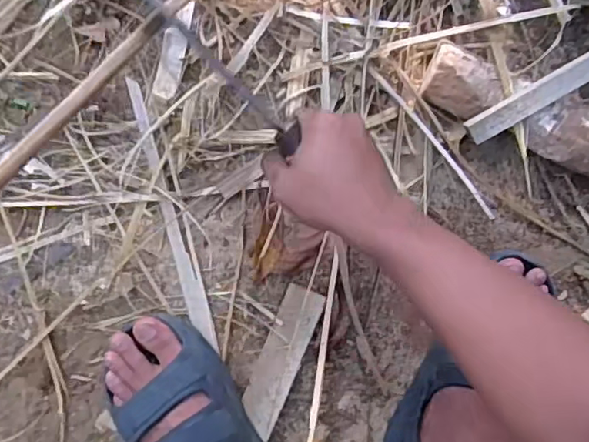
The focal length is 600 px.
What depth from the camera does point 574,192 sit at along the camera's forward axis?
0.630 metres

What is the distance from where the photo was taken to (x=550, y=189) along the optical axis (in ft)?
2.075

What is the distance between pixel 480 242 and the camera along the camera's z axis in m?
0.636

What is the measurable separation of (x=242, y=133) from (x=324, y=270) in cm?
16.4

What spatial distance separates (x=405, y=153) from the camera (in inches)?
24.60

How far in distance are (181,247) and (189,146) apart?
10.2cm

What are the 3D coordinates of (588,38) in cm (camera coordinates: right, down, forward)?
(32.2, -19.8, 63.4)

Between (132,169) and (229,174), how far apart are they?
93 millimetres

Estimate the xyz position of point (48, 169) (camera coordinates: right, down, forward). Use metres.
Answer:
(-0.237, -0.049, 0.614)

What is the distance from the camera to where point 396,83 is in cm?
61.4

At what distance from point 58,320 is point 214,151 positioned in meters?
0.229

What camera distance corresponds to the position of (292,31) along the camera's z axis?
2.042 feet

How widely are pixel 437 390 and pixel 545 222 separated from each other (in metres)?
0.224

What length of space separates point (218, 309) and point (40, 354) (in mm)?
181

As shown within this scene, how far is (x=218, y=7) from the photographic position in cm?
61.9

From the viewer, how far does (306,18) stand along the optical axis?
0.607 m

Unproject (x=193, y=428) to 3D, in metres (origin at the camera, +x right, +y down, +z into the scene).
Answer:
(-0.090, 0.190, 0.548)

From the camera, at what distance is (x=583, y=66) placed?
22.25 inches
